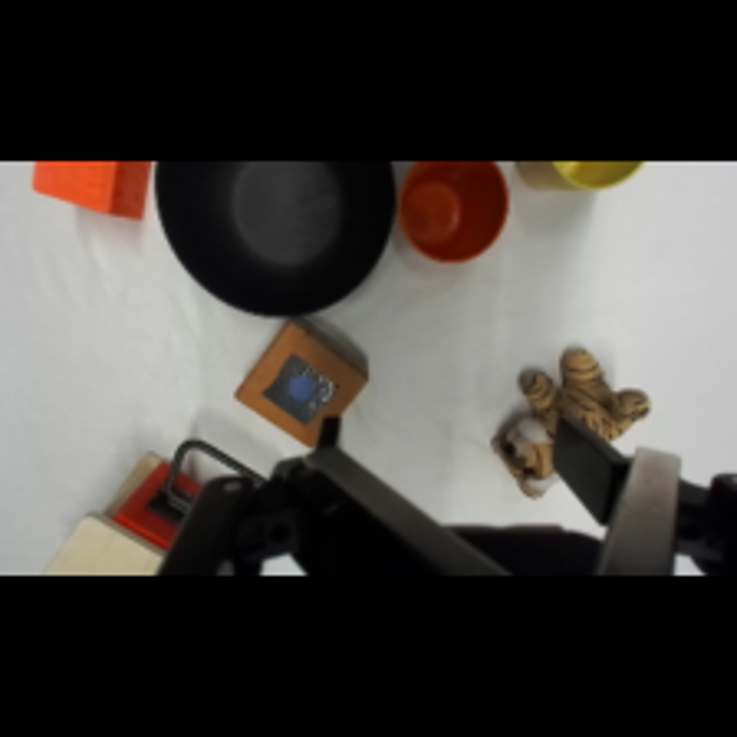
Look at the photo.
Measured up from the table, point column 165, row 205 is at 58 millimetres.
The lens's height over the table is 387 millimetres.
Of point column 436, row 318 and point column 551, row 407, point column 436, row 318 is lower.
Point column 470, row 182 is 27 millimetres above the table.
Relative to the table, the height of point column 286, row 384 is 38 millimetres.
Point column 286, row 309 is 51 millimetres above the table.
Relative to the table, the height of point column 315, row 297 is 41 millimetres.
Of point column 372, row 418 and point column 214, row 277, point column 372, row 418 is lower.
